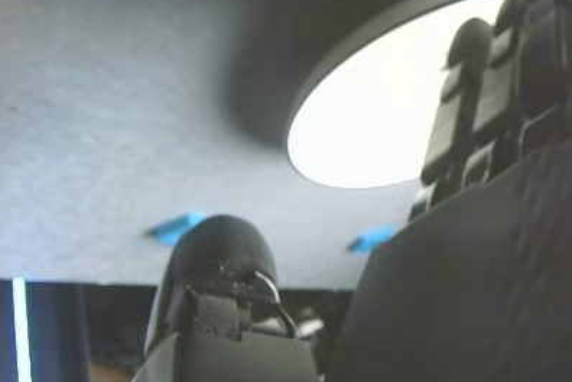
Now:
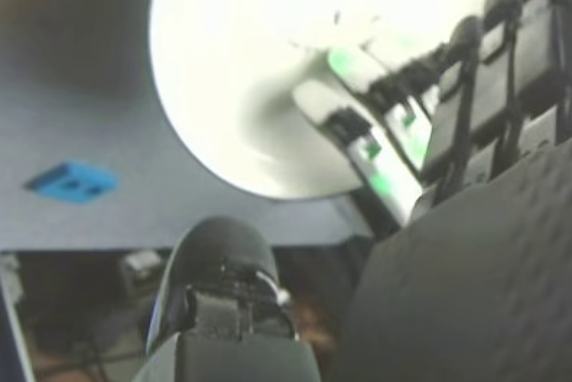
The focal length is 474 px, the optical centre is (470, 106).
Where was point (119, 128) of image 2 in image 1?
[240, 186]
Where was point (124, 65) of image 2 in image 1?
[263, 137]
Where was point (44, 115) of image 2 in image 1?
[185, 175]
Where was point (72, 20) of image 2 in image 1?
[236, 102]
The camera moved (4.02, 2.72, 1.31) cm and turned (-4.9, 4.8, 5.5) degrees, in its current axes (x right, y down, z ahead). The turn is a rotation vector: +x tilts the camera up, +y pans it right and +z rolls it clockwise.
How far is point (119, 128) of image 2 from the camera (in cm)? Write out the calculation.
Match in image 1: (240, 186)
Lens distortion: small
Without the rotation = (240, 186) rotated by (4.9, -4.8, -5.5) degrees = (199, 172)
Parallax in x = 199 − 119 = 80 px
Pixels from centre = 199 − 470 = -271 px
Depth = (focal length × move right − pixels from centre × move ahead) ÷ parallax = (474 × 4.02 − (-271) × 1.31) ÷ 80 = (1905.48 − (-355.01)) ÷ 80 = 2260.49 ÷ 80 = 28.3 cm
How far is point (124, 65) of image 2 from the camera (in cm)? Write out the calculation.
Match in image 1: (263, 137)
Lens distortion: small
Without the rotation = (263, 137) rotated by (4.9, -4.8, -5.5) degrees = (217, 119)
Parallax in x = 217 − 124 = 93 px
Pixels from centre = 217 − 470 = -253 px
Depth = (focal length × move right − pixels from centre × move ahead) ÷ parallax = (474 × 4.02 − (-253) × 1.31) ÷ 93 = (1905.48 − (-331.43)) ÷ 93 = 2236.91 ÷ 93 = 24.1 cm
